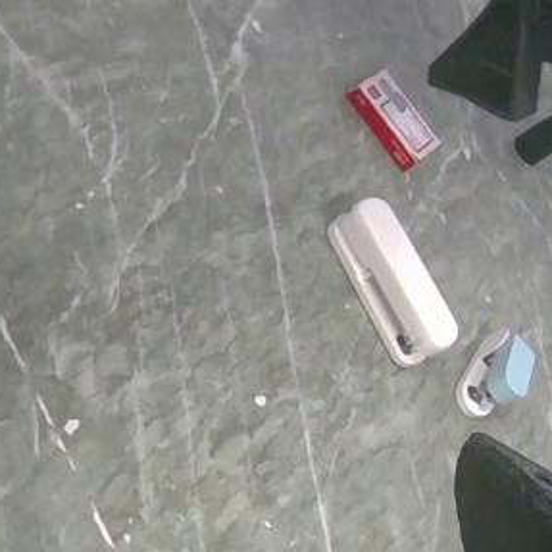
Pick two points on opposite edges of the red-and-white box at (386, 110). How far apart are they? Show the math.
Real size ~ 7.0 cm
Edge pixels: (364, 79), (422, 158)
Size in the image = sqrt((422 - 364)**2 + (158 - 79)**2) = 98 px
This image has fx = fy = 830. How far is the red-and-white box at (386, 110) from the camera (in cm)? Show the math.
Distance from the camera = focal length * real size / size in the image = 830 * 7.0 / 98 = 59.3 cm
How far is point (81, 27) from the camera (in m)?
0.487
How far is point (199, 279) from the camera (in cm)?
47.3
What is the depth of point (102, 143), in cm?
46.8
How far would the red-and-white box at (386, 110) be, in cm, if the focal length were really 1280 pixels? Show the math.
Distance from the camera = focal length * real size / size in the image = 1280 * 7.0 / 98 = 91.4 cm
